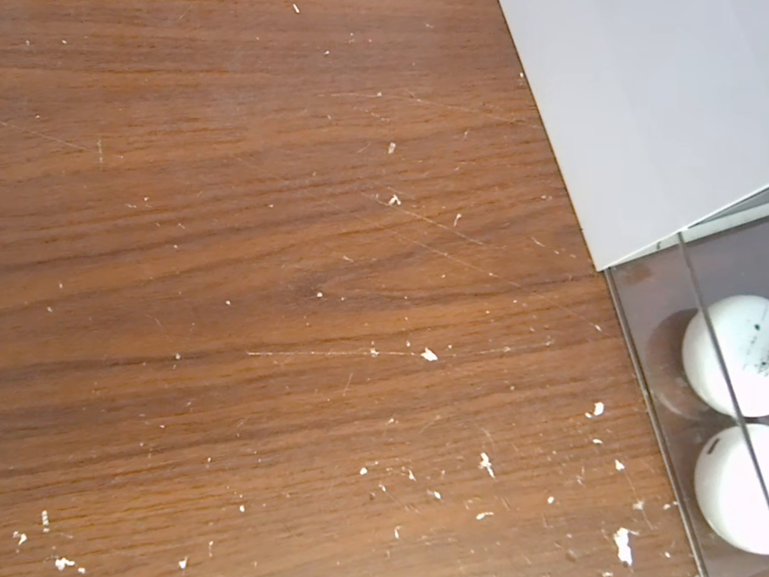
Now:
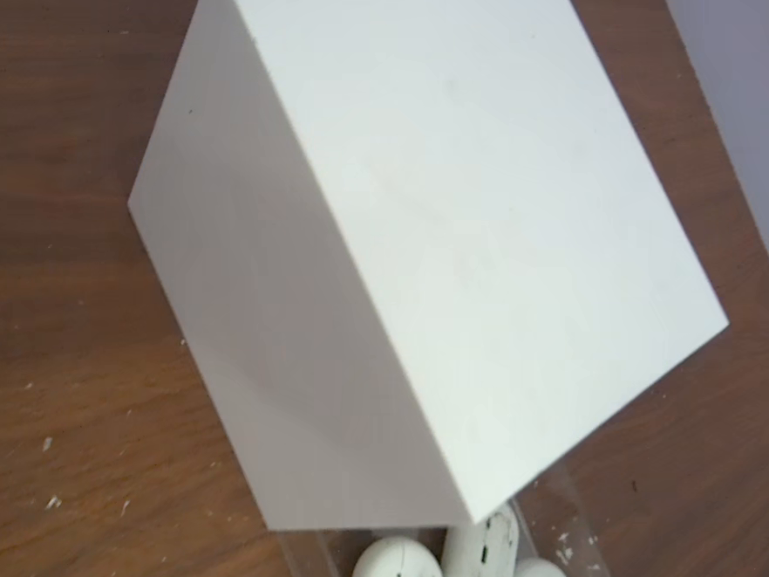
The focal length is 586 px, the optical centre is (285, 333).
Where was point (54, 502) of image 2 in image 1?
[395, 200]
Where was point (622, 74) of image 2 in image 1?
out of view
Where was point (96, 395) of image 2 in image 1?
[436, 114]
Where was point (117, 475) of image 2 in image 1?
[451, 189]
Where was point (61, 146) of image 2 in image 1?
out of view
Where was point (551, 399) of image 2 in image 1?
out of view
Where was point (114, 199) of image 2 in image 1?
out of view
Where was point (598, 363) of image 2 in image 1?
out of view
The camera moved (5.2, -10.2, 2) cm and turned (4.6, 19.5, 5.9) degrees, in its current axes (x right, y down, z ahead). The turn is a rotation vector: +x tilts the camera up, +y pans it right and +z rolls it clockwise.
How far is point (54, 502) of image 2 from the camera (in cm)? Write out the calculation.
Match in image 1: (395, 200)
Lens distortion: small, but non-square pixels can throw off triangulation
Estimated depth ≈ 25.2 cm
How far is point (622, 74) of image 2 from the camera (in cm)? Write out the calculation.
Match in image 1: out of view, so can't triangulate
Estimated depth ≈ 53.5 cm
